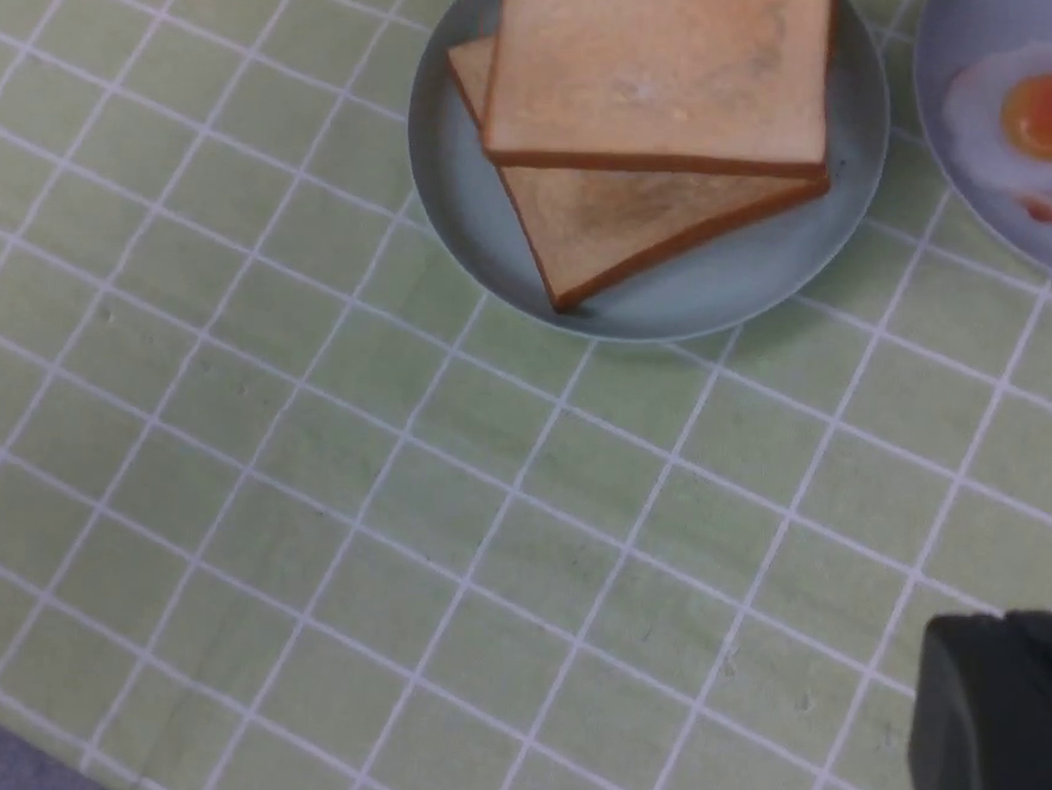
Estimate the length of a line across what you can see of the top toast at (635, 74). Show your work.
Real size ≈ 12.1 cm
Opposite edges: (492, 69), (824, 82)
Size in pixels = sqrt((824 - 492)^2 + (82 - 69)^2) = 332 px
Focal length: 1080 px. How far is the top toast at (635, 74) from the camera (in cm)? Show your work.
Depth = focal length * real size / size in pixels = 1080 * 12.1 / 332 = 39.4 cm
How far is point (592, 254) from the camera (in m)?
0.41
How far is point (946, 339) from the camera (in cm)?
40.8
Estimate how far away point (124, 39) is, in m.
0.47
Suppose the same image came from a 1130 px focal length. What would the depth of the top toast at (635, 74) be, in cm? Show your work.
Depth = focal length * real size / size in pixels = 1130 * 12.1 / 332 = 41.2 cm
